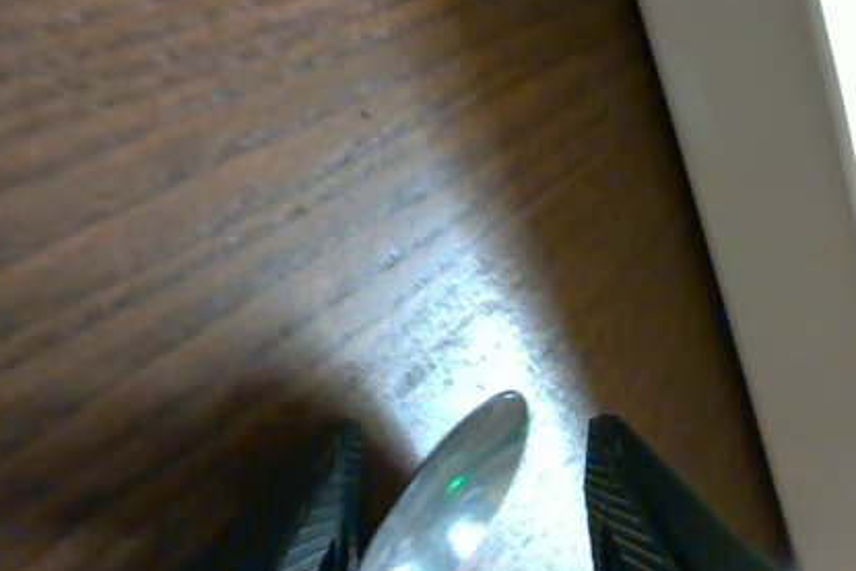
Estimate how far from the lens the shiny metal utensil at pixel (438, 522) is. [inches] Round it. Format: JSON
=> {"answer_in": 4}
